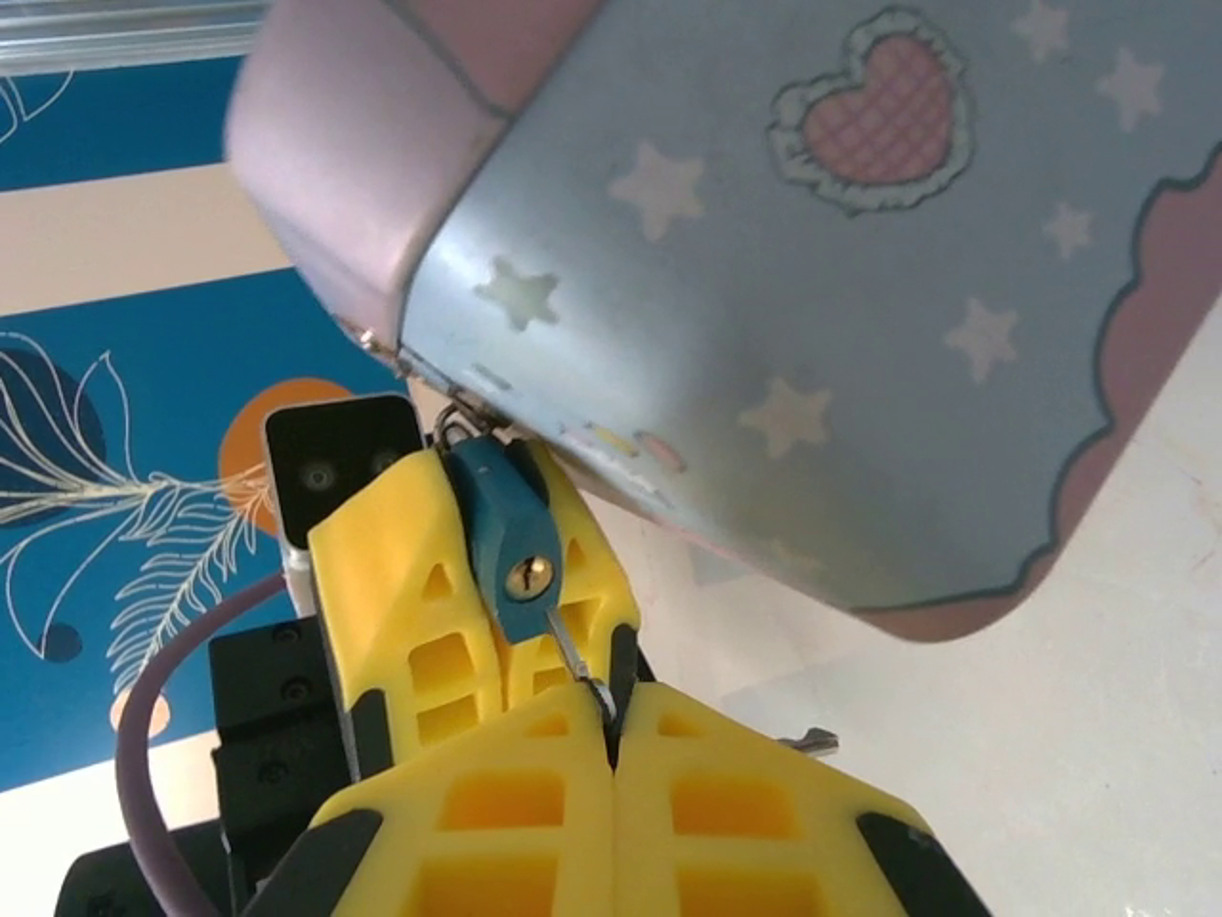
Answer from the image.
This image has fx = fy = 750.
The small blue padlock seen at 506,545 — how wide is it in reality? 1.4 cm
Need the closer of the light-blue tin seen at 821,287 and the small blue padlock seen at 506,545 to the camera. the light-blue tin
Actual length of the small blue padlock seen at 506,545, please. 3.4 cm
